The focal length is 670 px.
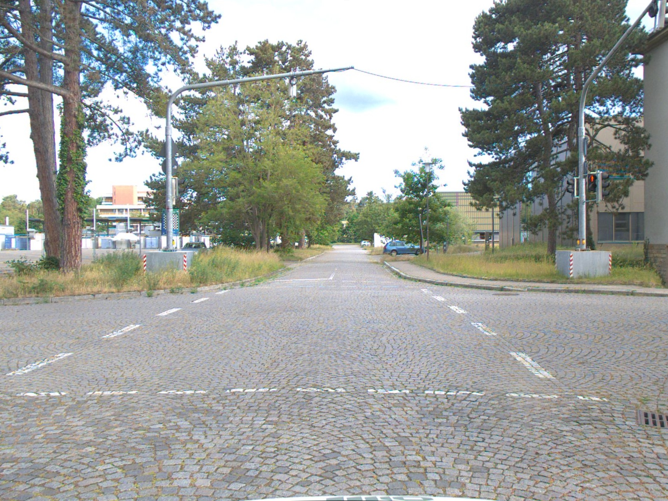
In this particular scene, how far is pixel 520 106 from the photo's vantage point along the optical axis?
36.1m

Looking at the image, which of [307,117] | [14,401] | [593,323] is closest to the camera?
[14,401]

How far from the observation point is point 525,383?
7.10m

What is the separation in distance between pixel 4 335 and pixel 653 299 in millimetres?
13743

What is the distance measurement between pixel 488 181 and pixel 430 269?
25.2 feet

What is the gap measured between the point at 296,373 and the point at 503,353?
2855 millimetres

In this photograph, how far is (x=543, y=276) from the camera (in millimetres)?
23512

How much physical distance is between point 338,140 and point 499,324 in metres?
55.6

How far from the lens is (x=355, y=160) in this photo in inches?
2577

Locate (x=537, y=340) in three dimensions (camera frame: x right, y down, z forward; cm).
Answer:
(295, 125, 975)

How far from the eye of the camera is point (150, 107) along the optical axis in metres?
25.5

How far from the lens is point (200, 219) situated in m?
60.4

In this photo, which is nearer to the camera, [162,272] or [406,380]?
[406,380]

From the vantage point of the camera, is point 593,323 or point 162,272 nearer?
point 593,323

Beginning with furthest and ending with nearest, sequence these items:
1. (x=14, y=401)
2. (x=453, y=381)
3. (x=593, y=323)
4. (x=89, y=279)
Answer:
(x=89, y=279)
(x=593, y=323)
(x=453, y=381)
(x=14, y=401)

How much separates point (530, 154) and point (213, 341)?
37843 mm

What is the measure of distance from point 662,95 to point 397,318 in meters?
31.1

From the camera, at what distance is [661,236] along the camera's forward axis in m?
37.2

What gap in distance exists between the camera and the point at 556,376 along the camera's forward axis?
7455 mm

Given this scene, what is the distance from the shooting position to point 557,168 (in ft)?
115

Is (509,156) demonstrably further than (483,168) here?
Yes

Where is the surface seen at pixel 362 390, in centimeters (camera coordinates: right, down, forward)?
(28, 131, 664)

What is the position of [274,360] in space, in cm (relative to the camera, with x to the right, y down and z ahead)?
(-74, 129, 833)
